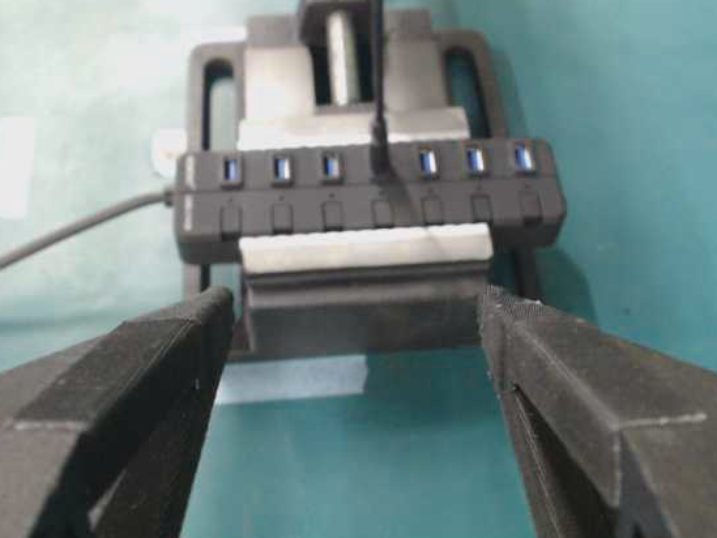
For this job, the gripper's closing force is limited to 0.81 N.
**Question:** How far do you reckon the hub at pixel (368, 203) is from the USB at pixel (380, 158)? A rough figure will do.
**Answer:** Roughly 19mm.

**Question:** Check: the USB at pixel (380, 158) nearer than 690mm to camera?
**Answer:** yep

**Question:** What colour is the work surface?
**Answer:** The work surface is teal green.

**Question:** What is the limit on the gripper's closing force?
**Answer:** The closing force is limited to 0.81 N.

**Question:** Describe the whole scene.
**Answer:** A long dark USB hub is held in a vise on a table, with a cable leading off to the left and a dark plug standing in one of its ports. Two dark, textured gripper fingers reach in from the lower left and lower right. Pale patches are visible on the table around the vise.

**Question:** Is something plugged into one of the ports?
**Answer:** Yes, one port is in use.

